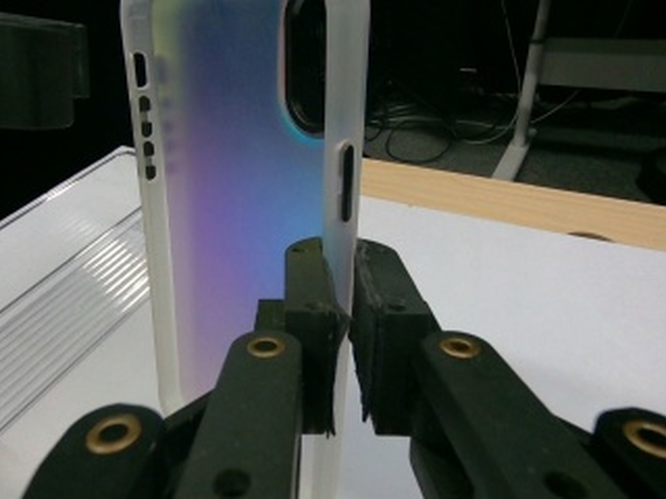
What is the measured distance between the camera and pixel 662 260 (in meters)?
0.336

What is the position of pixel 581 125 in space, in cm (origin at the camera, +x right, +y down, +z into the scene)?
(94.7, -47.5, 179.7)

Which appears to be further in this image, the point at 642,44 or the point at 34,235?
the point at 642,44

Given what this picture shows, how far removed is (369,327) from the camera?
0.270ft

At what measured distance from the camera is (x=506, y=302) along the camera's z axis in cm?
32.0

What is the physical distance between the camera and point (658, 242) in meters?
0.383

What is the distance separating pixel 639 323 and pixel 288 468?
0.319 m

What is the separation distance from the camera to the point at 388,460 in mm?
245

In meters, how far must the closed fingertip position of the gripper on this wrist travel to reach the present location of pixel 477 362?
0.050

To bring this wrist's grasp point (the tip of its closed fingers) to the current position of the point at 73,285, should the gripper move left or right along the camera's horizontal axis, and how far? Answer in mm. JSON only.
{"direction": "left", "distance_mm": 225}

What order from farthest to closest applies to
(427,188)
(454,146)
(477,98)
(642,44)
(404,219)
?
(477,98) → (454,146) → (642,44) → (427,188) → (404,219)

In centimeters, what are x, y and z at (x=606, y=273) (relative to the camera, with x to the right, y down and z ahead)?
(19.2, 1.7, 33.2)

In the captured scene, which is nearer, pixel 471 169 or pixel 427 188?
pixel 427 188

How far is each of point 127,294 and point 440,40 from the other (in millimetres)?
1551

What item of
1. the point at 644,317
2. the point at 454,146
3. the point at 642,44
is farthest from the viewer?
the point at 454,146

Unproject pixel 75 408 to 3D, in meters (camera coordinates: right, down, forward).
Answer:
(-0.168, 0.104, 0.283)

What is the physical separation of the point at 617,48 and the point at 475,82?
58.1 centimetres

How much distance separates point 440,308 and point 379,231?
98mm

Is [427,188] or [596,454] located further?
[427,188]

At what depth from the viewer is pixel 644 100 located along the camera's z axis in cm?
186.3

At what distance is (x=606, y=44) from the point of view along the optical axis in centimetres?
139.7

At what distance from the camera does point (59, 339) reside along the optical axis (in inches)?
12.93

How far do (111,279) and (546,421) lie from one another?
387mm

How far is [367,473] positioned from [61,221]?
0.399 meters

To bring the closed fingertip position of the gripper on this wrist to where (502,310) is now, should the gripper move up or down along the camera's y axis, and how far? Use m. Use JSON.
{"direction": "down", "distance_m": 0.035}

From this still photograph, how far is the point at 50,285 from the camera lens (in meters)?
0.377

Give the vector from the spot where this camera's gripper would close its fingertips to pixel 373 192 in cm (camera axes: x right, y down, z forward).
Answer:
(4.1, -6.6, 36.4)
